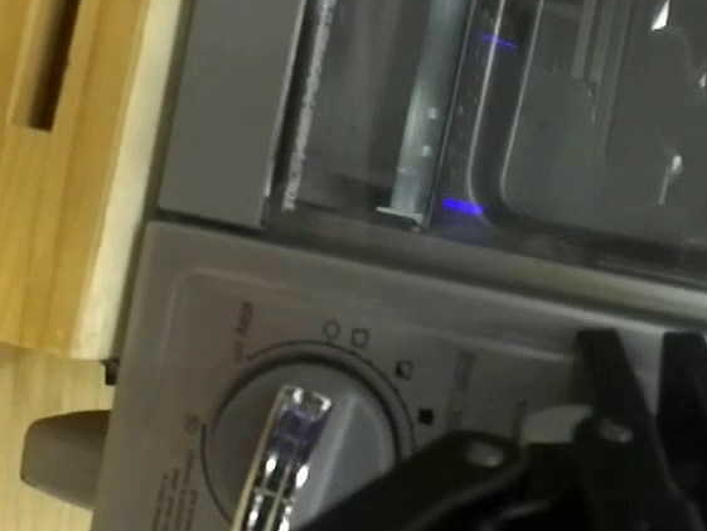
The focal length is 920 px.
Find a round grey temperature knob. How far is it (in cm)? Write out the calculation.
Pixel: (300, 445)
Endpoints: (211, 493), (370, 388)
Size in the image = √((370 - 211)² + (493 - 388)²) = 191 px
Physical size ≈ 3.7 cm
Depth = focal length · physical size / size in the image = 920 · 3.7 / 191 = 17.8 cm
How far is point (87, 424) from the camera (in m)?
0.20
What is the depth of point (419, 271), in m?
0.18
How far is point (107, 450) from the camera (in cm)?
18.4
